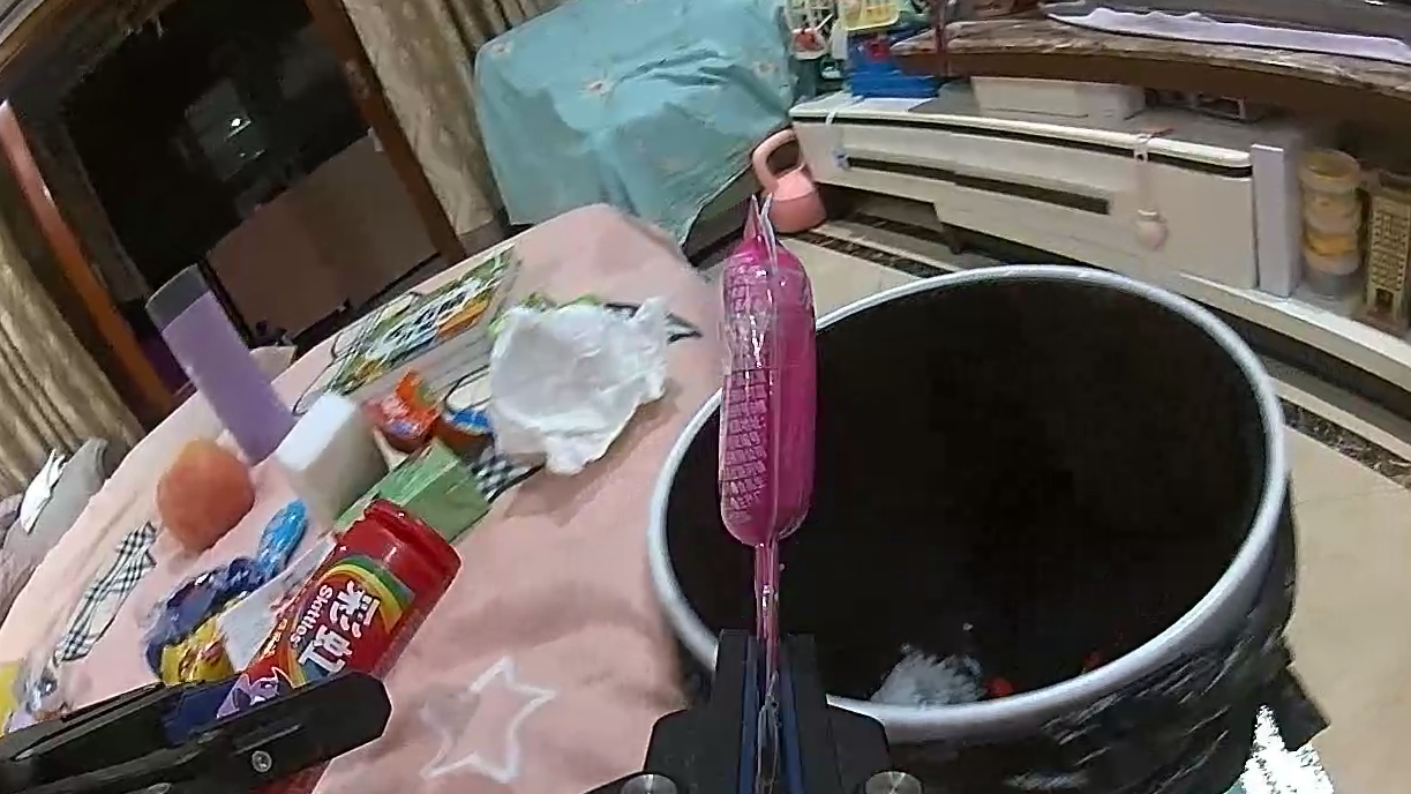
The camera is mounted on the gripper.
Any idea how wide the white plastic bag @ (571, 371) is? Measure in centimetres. About 8.0 centimetres.
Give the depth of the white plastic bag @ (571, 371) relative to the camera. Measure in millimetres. Looks like 309 millimetres.
